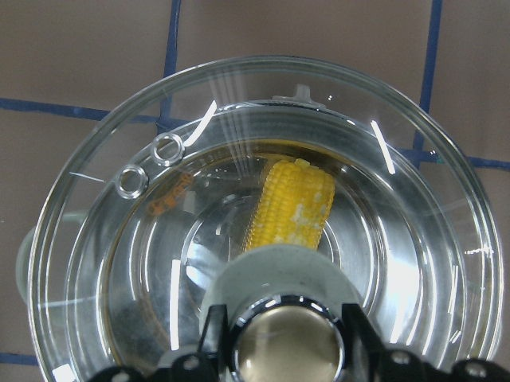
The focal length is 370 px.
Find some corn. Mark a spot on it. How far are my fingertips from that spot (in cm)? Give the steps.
Where the fingertips would meet: at (283, 324), depth: about 16.0 cm
Corn: at (292, 212), depth: about 25.3 cm
Forward = object depth - fingertip depth = 25.3 - 16.0 = 9.3 cm
Right of the fingertips: about 1.2 cm
Down from the fingertips: about -4.3 cm
Straight-line distance = sqrt(forward^2 + right^2 + down^2) = sqrt(9.3^2 + 1.2^2 + (-4.3)^2) = 10.3 cm
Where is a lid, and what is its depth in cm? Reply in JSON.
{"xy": [414, 199], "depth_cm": 20.9}
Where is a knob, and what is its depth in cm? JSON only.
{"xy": [279, 337], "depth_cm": 12.6}
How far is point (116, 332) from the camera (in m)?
0.20
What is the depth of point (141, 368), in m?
0.22
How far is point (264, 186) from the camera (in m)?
0.26
